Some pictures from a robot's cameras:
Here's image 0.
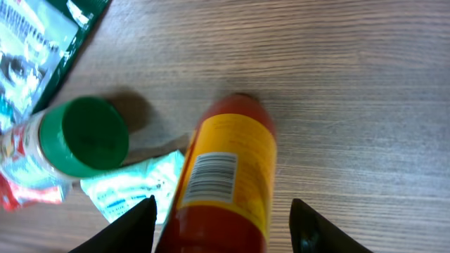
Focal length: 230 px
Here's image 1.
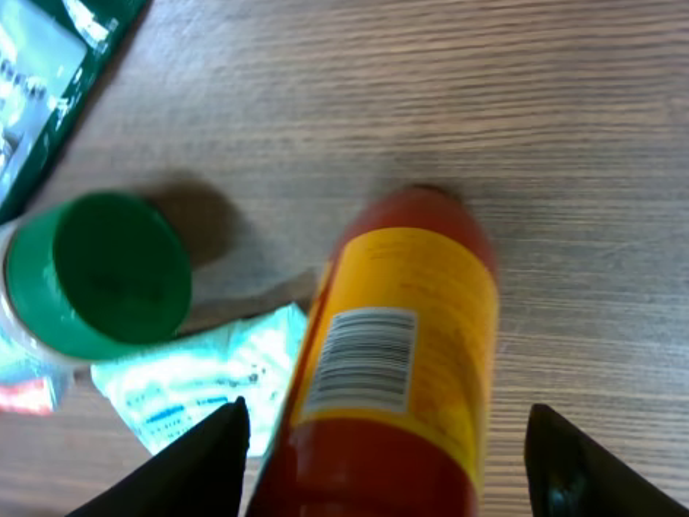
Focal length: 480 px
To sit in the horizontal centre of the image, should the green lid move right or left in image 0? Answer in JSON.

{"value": "right"}

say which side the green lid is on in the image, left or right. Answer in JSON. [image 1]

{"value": "left"}

